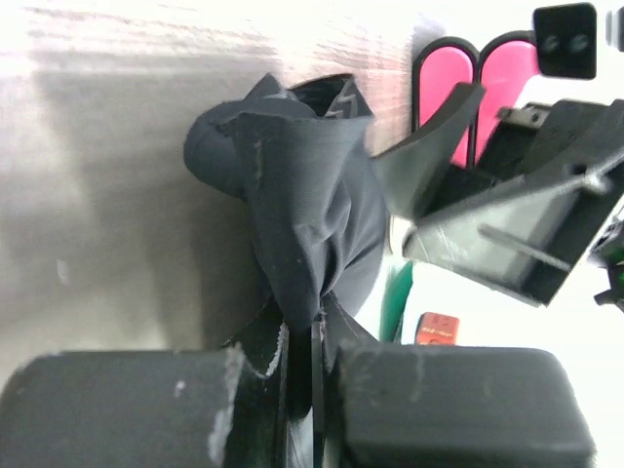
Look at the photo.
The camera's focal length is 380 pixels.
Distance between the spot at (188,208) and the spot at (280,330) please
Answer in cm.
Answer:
7.8 cm
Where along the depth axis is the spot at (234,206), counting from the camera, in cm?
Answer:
17.3 cm
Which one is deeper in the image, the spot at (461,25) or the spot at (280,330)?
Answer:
the spot at (461,25)
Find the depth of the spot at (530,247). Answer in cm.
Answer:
17.5 cm
